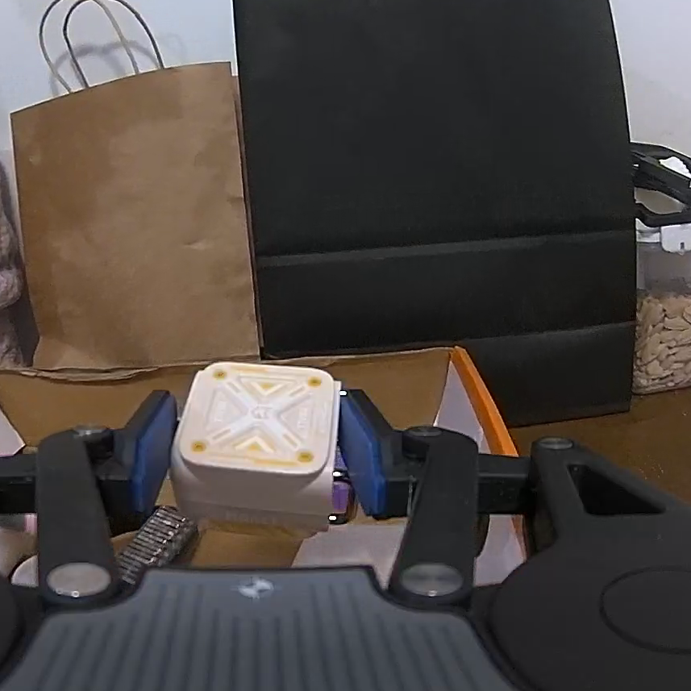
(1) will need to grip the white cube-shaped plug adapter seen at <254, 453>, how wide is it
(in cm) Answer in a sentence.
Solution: It measures about 3.3 cm.
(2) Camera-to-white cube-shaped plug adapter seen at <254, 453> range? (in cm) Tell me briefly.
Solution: Estimated at 11.9 cm.
